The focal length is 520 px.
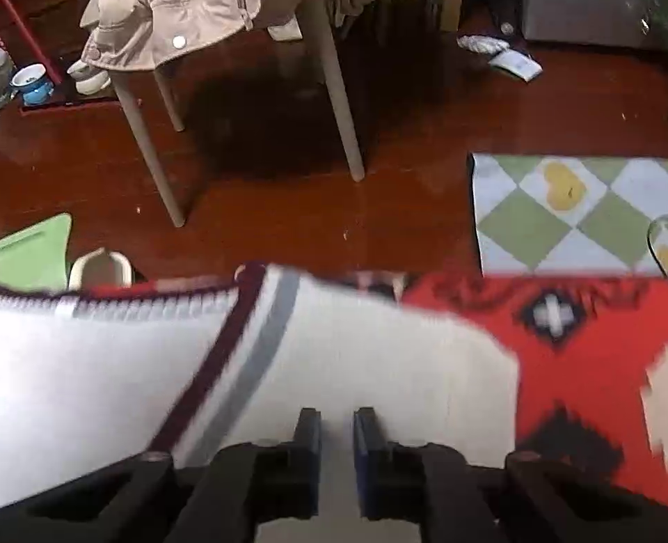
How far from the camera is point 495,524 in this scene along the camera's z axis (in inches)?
2.53

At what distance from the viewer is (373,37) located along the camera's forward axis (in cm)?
124.4

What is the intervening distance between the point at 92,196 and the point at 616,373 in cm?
112.8

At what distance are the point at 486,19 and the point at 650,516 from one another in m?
1.435

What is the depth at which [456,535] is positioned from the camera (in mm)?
62

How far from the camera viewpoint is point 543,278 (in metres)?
0.194

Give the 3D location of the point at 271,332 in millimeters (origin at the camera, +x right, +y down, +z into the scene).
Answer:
(-23, 22, 187)

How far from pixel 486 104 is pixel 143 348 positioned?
39.57 inches

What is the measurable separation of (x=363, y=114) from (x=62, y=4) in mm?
986

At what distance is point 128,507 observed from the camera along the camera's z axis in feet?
0.217

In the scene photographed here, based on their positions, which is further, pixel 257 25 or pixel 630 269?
pixel 630 269

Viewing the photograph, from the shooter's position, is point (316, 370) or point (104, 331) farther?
point (104, 331)

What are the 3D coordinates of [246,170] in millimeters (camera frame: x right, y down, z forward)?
(-174, -202, 1014)

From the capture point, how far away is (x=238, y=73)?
1252 mm

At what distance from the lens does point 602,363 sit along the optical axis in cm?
16.7

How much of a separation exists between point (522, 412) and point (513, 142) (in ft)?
2.929

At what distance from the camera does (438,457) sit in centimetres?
9.0

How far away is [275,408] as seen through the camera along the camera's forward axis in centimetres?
16.9

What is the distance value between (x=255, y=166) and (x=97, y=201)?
1.211ft

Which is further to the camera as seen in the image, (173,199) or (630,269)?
(173,199)

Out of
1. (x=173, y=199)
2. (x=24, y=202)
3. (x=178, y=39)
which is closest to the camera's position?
(x=178, y=39)

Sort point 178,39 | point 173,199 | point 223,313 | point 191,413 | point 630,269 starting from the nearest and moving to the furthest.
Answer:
point 191,413 → point 223,313 → point 178,39 → point 630,269 → point 173,199

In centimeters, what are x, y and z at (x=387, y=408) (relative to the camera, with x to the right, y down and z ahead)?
(1.7, 4.4, 16.1)
